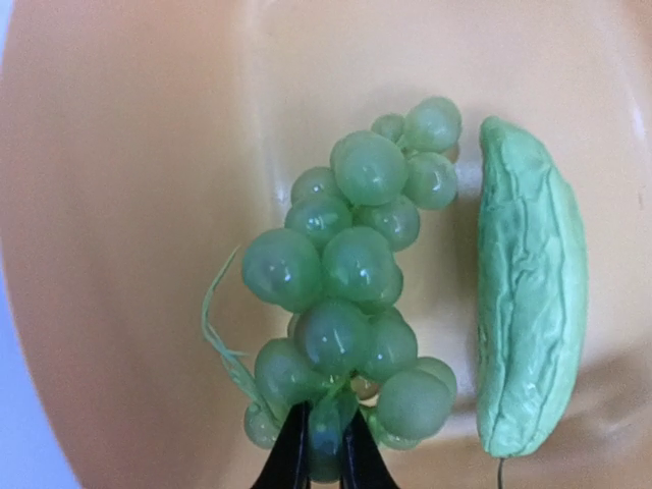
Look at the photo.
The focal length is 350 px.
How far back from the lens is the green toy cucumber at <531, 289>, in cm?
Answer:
I'd say 9.0 centimetres.
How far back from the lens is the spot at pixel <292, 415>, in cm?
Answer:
I'd say 8.3 centimetres.
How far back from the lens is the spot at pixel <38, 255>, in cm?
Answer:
I'd say 6.8 centimetres.
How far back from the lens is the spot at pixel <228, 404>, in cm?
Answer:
I'd say 12.1 centimetres.
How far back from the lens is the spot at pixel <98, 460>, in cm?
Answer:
I'd say 6.9 centimetres.
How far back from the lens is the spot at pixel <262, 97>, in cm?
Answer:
I'd say 15.3 centimetres.
